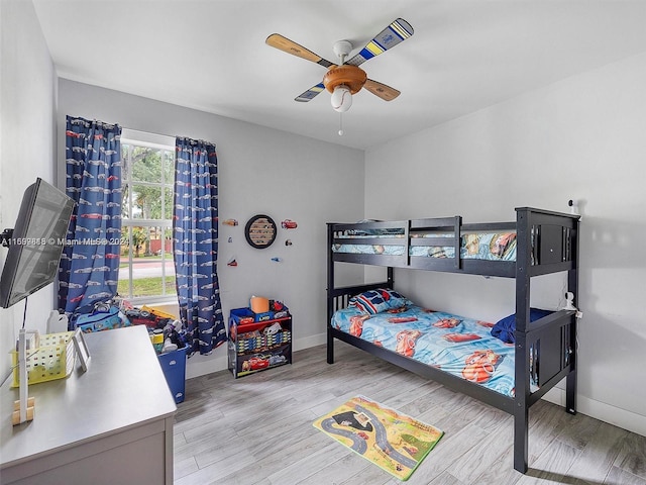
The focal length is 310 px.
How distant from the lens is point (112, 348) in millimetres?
1596

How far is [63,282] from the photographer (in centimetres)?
236

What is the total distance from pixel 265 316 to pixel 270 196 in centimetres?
130

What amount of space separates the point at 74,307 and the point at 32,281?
1455 mm

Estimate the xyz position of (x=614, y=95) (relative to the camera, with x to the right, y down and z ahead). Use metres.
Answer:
(2.10, -1.06, 2.25)

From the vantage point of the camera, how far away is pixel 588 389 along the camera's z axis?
238cm

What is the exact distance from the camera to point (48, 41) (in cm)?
200

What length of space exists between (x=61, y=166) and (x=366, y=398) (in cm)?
304

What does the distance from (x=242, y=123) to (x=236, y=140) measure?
0.21m

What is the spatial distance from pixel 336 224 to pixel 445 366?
5.78 feet

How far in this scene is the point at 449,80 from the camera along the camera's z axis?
2449mm

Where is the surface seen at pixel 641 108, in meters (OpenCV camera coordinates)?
(2.18, -0.92, 2.15)

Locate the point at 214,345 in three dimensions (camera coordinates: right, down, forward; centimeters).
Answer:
(-106, 100, 306)

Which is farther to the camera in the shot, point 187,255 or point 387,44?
point 187,255

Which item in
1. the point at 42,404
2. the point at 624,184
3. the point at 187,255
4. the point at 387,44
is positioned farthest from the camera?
the point at 187,255

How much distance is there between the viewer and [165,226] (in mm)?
2957

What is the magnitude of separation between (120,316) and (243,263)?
1.21m

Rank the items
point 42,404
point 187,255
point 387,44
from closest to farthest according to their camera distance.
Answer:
1. point 42,404
2. point 387,44
3. point 187,255

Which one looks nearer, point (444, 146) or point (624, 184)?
point (624, 184)

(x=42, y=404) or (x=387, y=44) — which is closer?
(x=42, y=404)

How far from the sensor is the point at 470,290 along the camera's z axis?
10.2ft

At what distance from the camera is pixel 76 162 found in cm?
240

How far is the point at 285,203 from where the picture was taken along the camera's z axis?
11.8 ft
